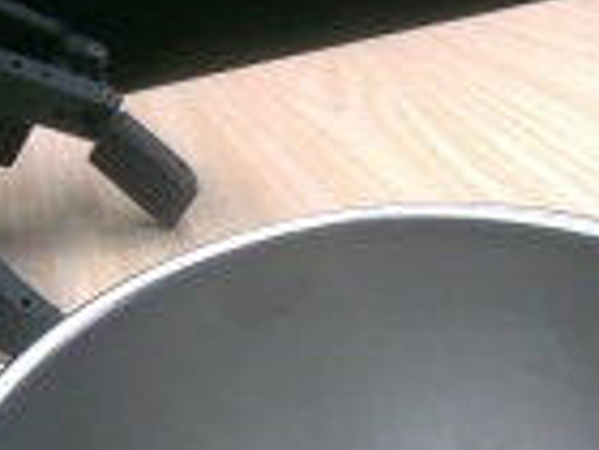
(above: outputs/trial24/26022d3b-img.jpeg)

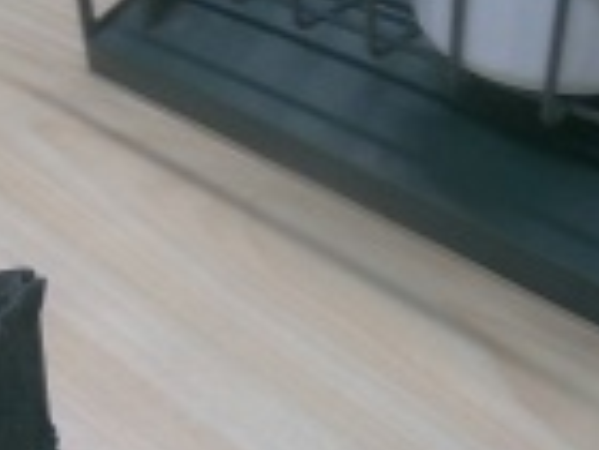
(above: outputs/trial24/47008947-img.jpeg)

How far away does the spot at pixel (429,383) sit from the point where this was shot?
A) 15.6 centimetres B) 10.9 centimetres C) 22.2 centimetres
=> C)
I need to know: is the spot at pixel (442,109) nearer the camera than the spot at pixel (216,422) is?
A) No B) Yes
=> A)
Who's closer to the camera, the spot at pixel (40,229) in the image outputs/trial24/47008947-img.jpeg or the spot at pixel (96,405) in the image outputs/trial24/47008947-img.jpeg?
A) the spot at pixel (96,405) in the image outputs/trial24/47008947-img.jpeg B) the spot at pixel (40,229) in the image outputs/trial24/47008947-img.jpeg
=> A)
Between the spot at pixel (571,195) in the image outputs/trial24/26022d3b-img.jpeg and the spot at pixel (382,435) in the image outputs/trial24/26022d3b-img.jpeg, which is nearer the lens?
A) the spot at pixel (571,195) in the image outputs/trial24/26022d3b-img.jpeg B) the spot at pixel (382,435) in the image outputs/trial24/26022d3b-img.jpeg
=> B)
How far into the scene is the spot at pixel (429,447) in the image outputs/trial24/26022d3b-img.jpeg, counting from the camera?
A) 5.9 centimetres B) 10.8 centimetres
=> B)
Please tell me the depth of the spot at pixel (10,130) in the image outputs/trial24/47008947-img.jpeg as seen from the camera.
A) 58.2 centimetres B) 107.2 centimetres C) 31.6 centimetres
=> C)
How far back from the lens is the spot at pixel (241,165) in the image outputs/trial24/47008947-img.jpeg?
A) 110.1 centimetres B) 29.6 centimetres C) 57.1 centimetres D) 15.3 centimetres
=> B)
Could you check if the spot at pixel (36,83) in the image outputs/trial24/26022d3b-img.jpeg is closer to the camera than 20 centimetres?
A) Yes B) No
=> B)
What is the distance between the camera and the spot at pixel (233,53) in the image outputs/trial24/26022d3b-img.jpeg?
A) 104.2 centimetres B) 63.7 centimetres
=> A)
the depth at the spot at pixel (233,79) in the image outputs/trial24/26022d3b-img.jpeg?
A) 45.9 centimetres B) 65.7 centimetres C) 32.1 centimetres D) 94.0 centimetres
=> A)
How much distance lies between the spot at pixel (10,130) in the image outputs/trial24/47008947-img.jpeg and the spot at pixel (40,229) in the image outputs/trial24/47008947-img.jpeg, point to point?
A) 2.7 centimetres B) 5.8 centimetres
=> B)
